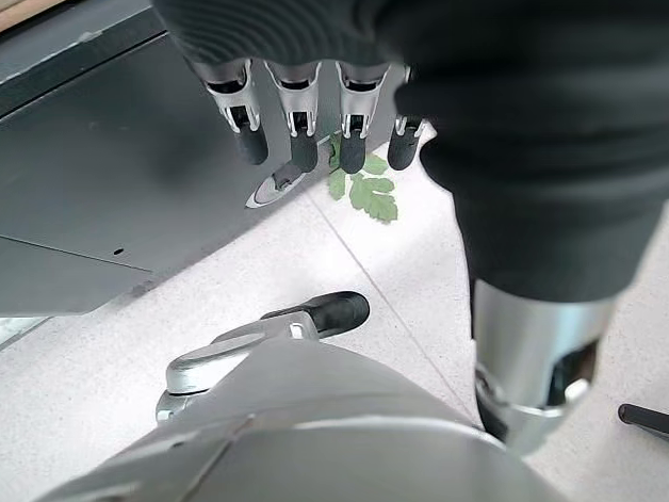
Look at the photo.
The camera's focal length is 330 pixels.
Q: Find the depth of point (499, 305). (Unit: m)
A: 0.068m
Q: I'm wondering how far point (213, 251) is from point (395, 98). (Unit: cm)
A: 56.2cm
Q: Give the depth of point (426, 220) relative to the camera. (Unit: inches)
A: 24.9in
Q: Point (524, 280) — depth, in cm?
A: 6.2cm
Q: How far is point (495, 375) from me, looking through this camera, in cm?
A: 7.6cm
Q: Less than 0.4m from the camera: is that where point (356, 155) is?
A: Yes
